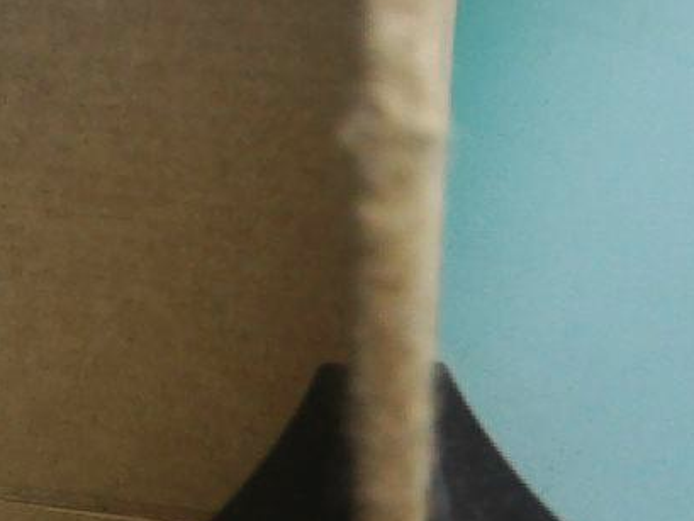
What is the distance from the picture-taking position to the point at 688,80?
0.484 m

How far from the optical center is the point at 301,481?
0.088 m

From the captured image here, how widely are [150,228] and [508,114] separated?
0.365 metres

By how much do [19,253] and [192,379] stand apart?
40 millimetres

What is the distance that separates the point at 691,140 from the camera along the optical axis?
1.534 feet

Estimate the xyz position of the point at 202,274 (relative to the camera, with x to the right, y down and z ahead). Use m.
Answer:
(-0.027, 0.002, 0.158)

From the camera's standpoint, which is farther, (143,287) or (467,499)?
(143,287)

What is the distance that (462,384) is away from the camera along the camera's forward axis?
0.425m

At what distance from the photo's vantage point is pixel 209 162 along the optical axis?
0.503 feet

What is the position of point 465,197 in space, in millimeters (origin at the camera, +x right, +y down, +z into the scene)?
(67, -35, 468)

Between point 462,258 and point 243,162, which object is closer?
point 243,162

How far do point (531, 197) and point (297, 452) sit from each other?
1.278 ft

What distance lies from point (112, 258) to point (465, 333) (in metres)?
0.299

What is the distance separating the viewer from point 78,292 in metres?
0.160

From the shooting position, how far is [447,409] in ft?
0.347

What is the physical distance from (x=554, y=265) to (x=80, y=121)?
33.4 centimetres

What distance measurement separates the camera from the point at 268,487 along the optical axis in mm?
87

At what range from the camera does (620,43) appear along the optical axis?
0.500m

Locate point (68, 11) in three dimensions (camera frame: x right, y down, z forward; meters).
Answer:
(-0.049, -0.044, 0.148)

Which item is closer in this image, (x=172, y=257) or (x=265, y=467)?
(x=265, y=467)

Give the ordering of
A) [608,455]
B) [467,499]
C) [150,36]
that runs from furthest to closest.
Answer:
1. [608,455]
2. [150,36]
3. [467,499]

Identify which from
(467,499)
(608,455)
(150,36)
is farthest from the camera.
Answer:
(608,455)
